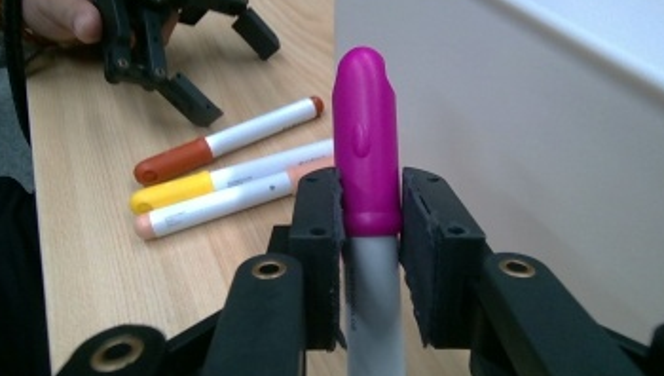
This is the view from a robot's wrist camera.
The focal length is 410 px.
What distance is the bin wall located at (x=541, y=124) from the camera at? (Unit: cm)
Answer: about 12.2 cm
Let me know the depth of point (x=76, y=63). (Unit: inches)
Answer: about 13.5 in
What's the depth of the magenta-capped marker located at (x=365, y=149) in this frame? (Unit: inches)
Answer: about 4.3 in
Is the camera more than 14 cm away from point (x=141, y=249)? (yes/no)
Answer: yes
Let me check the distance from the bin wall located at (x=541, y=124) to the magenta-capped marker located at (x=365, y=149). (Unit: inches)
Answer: about 2.2 in
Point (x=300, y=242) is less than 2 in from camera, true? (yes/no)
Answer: no
